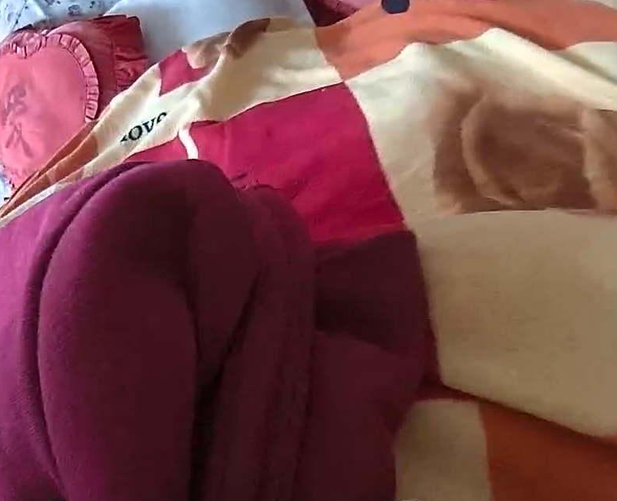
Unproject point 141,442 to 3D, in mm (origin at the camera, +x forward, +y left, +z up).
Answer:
(89, 34, -39)

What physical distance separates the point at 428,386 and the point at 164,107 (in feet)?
1.21

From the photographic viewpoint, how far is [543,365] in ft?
0.43

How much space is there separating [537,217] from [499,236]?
0.71 inches

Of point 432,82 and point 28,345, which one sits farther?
point 432,82

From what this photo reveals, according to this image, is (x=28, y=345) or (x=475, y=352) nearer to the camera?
(x=28, y=345)

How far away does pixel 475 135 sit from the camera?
240mm

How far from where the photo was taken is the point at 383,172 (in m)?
0.25

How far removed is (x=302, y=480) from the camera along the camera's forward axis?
10.7 centimetres

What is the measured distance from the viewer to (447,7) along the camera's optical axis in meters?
0.34

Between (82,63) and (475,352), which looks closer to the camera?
(475,352)

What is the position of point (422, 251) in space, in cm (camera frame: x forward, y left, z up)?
(16.7, -4.0, 0.1)

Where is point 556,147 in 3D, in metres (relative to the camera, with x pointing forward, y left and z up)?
(0.224, -0.127, 0.060)

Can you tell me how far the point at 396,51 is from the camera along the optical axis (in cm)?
33.1

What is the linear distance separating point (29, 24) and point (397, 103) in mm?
775

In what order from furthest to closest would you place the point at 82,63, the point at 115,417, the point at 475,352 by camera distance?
the point at 82,63 → the point at 475,352 → the point at 115,417

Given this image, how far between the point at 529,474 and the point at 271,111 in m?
0.28

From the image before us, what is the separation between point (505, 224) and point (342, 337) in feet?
0.24

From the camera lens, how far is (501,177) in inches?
8.75

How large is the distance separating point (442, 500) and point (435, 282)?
7.0cm

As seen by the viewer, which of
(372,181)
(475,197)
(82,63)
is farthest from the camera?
(82,63)

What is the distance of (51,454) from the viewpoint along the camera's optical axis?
0.09 meters

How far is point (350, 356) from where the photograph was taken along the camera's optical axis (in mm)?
136
